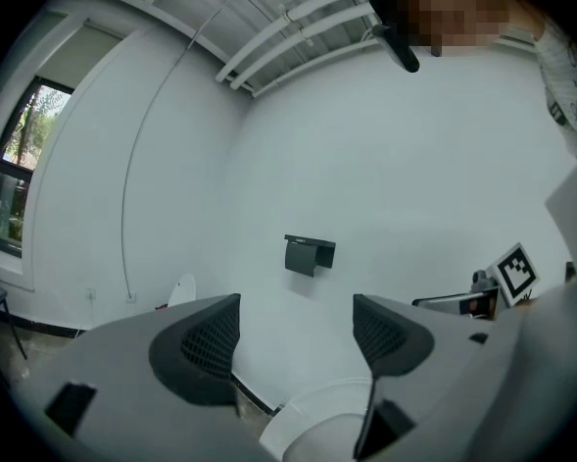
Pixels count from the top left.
Question: what depth is the black holder at x=309, y=254 at
Answer: 50.2cm

Question: Depth reading at the surface at x=431, y=271?
Answer: 33.5cm

Question: depth from camera for the surface at x=182, y=171
Answer: 104.6cm

Question: For this image, is the camera closer to the surface at x=323, y=278 or not, when compared with the surface at x=188, y=263?
Answer: Yep

